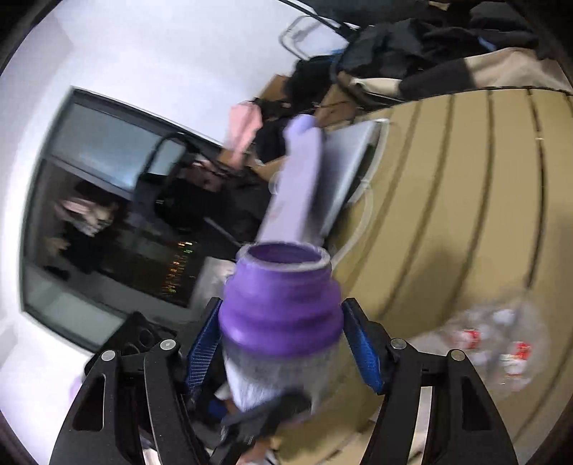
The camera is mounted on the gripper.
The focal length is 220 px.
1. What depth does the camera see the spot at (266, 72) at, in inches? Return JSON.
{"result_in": 38.4}
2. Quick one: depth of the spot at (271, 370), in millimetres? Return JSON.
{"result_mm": 86}
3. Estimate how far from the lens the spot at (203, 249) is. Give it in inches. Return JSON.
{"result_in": 40.6}
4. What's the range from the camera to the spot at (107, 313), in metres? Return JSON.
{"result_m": 1.439}
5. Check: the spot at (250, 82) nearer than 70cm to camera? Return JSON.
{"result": false}
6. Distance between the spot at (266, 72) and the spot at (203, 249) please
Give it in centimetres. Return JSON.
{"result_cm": 104.3}
